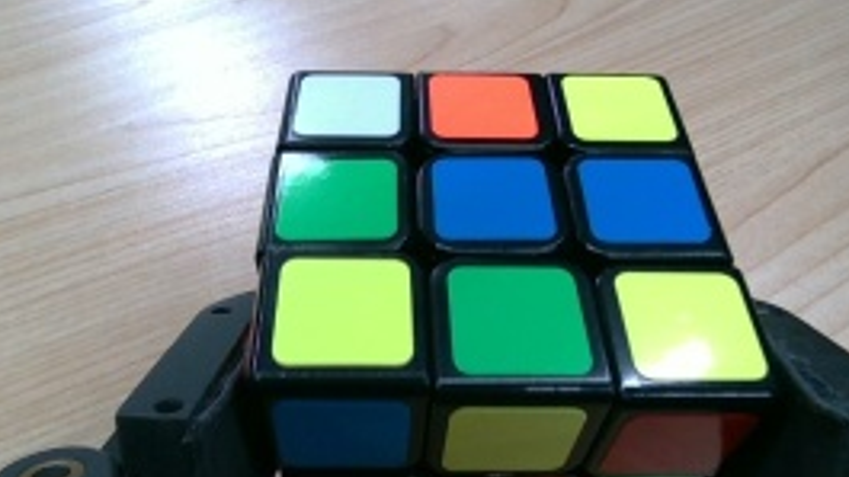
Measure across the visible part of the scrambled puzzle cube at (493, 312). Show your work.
Real size: about 5.3 cm
Endpoints: (254, 332), (743, 293)
Size in pixels = sqrt((743 - 254)^2 + (332 - 293)^2) = 491 px
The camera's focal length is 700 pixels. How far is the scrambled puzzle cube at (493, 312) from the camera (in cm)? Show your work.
Distance = focal length * real size / size in pixels = 700 * 5.3 / 491 = 7.6 cm
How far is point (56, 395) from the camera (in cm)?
13.3
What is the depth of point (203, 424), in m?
0.067
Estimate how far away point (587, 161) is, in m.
0.086
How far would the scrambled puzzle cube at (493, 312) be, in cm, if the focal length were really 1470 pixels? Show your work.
Distance = focal length * real size / size in pixels = 1470 * 5.3 / 491 = 15.9 cm
